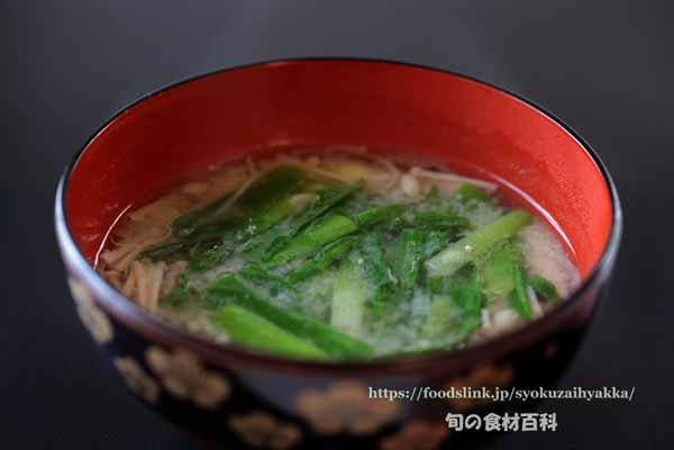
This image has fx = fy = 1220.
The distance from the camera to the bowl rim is 24.1 cm.
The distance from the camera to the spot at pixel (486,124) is 35.8 cm.
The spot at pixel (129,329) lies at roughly 25.5 cm from the camera.
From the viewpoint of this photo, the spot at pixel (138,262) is 32.5 cm away.
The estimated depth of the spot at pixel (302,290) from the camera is 31.1 cm.
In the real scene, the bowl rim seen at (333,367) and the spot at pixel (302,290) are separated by 7.1 cm, point to point.
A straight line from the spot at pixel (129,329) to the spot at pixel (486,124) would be 14.5 cm long.
